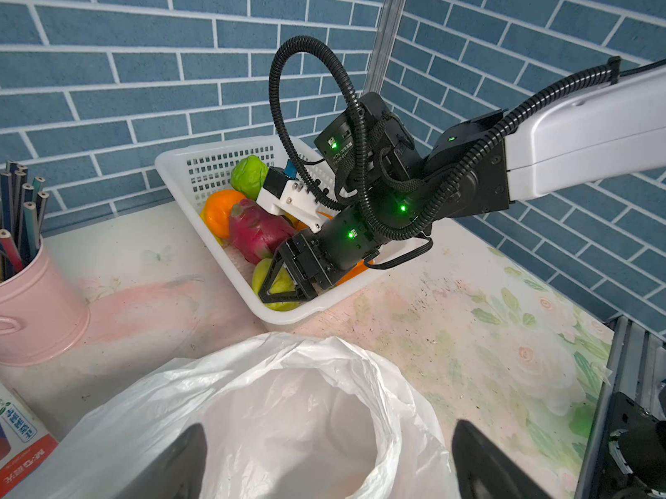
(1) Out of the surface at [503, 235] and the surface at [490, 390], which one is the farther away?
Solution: Out of the surface at [503, 235] and the surface at [490, 390], the one further from the camera is the surface at [503, 235].
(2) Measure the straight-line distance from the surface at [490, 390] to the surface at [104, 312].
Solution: The Euclidean distance from the surface at [490, 390] to the surface at [104, 312] measures 0.545 metres.
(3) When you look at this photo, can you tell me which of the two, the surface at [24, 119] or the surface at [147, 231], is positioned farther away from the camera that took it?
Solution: Between the surface at [147, 231] and the surface at [24, 119], the one that lies farther from the camera is the surface at [147, 231].
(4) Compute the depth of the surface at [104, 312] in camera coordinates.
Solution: The distance between the lens and the surface at [104, 312] is 0.358 metres.
